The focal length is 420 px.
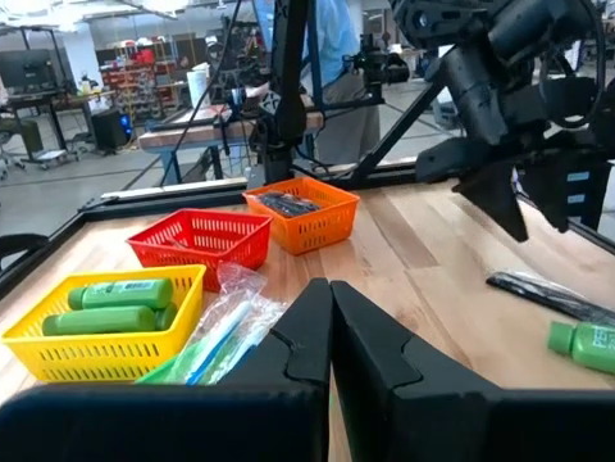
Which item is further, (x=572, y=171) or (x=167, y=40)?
(x=167, y=40)

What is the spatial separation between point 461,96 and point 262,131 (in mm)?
346

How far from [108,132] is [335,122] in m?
3.16

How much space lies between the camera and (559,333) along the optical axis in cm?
32.6

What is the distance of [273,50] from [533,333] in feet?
1.70

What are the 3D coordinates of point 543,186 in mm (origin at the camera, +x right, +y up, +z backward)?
(239, 45, -428)

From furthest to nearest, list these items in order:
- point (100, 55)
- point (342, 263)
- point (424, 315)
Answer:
point (100, 55) > point (342, 263) > point (424, 315)

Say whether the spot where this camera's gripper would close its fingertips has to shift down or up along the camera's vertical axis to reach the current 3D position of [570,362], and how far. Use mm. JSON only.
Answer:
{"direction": "down", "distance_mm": 80}

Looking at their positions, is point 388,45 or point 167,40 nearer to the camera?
point 388,45

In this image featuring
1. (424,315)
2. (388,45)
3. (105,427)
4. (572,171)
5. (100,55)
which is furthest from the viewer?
(100,55)

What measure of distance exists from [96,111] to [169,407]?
4.72 meters

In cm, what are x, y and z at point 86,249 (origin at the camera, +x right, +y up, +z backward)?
(-33.9, -2.9, -62.0)

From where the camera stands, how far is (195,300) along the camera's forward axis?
387 mm

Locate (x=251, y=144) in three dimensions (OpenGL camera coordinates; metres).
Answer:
(-0.097, 0.148, -0.712)

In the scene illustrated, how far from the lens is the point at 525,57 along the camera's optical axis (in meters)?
0.40

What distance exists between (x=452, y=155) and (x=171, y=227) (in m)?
0.36

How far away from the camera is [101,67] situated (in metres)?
4.00

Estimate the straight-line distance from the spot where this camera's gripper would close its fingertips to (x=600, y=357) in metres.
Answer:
0.29

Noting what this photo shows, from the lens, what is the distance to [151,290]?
1.239 feet

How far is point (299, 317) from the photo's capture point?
80 millimetres

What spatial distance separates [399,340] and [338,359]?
0.02m

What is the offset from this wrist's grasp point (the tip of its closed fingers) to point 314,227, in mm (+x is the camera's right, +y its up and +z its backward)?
(2, 24, -416)

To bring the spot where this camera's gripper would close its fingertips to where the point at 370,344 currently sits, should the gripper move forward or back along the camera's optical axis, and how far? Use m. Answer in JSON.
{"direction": "back", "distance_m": 0.039}

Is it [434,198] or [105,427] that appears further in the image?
[434,198]

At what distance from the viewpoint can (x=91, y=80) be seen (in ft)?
13.42

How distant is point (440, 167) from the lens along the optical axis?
0.39 metres

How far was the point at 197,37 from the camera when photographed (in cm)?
420.8
